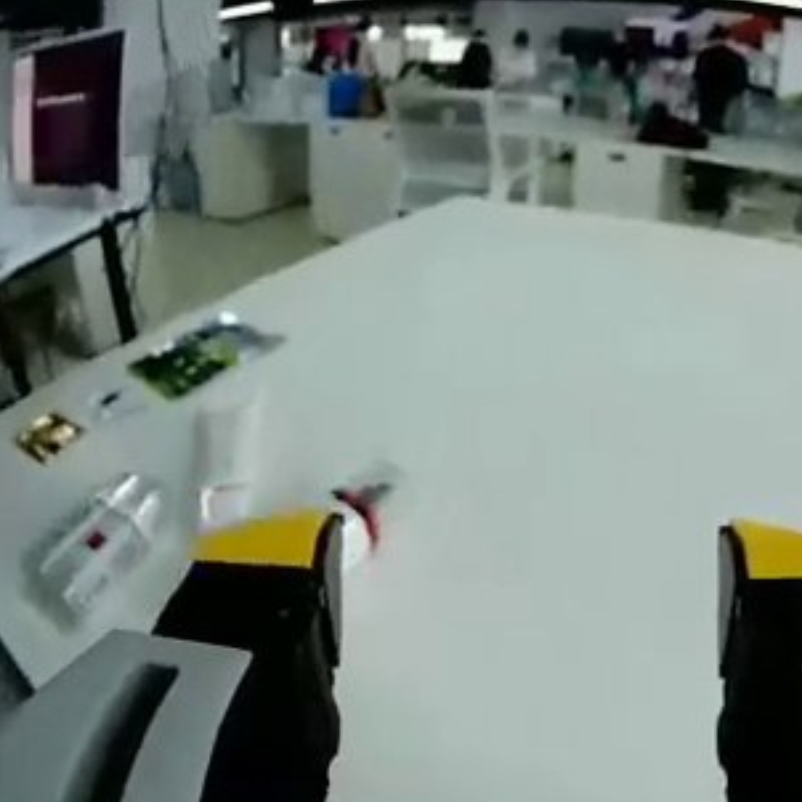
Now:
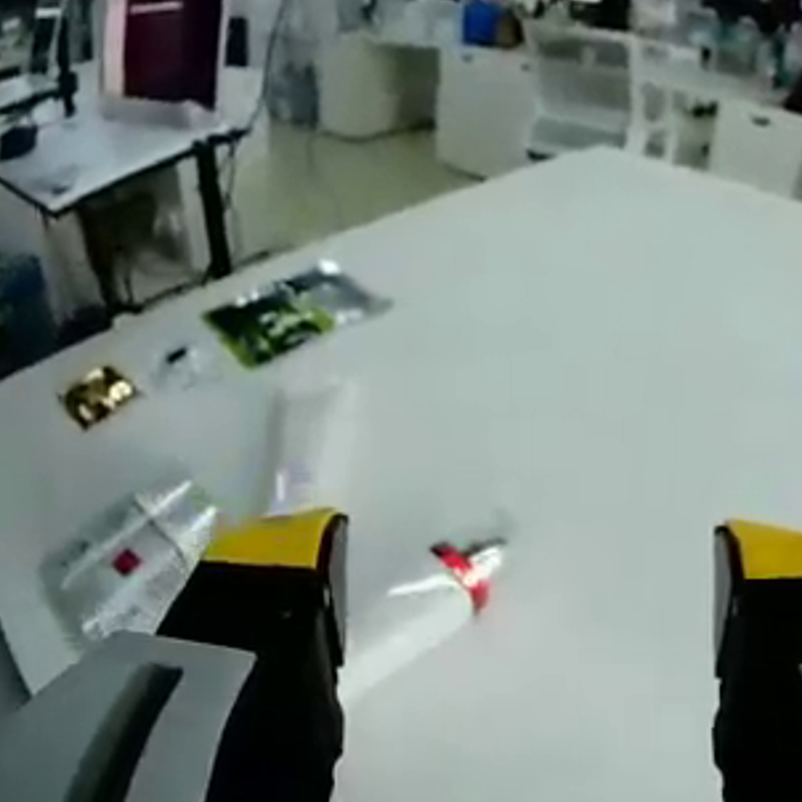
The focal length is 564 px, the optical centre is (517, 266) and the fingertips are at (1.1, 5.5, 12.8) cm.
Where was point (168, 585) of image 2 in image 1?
[131, 556]
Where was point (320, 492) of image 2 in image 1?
[246, 483]
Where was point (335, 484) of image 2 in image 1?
[254, 472]
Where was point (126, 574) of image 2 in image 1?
[96, 549]
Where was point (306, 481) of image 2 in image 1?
[233, 476]
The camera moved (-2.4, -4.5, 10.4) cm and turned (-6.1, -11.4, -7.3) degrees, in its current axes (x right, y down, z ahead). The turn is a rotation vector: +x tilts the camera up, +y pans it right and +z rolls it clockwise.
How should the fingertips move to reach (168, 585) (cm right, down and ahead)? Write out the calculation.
Match in image 1: (131, 556)
Lens distortion: too large to triangulate
Depth: about 23.1 cm
Right of the camera: about -19.4 cm
Down from the camera: about 17.7 cm
From the fingertips = (right, down, depth) - fingertips = (-19.4, 17.7, 23.1) - (1.1, 5.5, 12.8) = (-20.5, 12.2, 10.3) cm
Between the fingers? no
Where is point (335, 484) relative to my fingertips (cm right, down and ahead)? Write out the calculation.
Match in image 1: (254, 472)
Lens distortion: large, but it has little effect on this depth
Corrected for the turn = (254, 472) rotated by (6.1, 11.4, 7.3) degrees = (368, 370)
Disparity in y = 370 - 484 = -114 px
Pixels from centre = 370 - 266 = 104 px
Depth = (focal length * move down - pixels from centre * move ahead) / disparity = (564 * (-4.5) - 104 * 10.4) / (-114) = (-2538 - 1081.6) / (-114) = -3619.6 / (-114) = 31.8 cm
Right of the camera: about -11.2 cm
Down from the camera: about 13.5 cm
From the fingertips = (right, down, depth) - fingertips = (-11.2, 13.5, 31.8) - (1.1, 5.5, 12.8) = (-12.3, 8.0, 19.0) cm
Between the fingers? no
